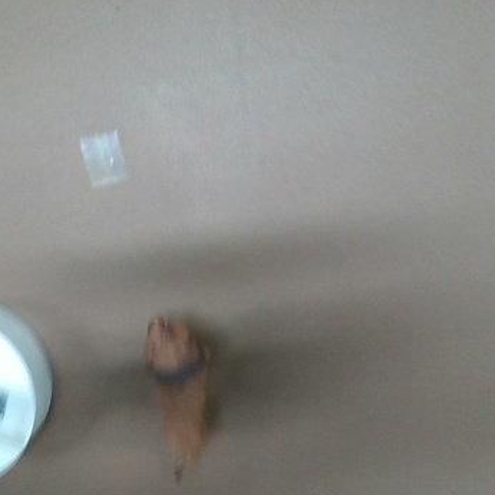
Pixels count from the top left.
Give me the range from the camera to the lion statue @ (182, 405). Round it.

0.32 metres

I'm curious how wide the lion statue @ (182, 405) is. Round it.

0.03 metres

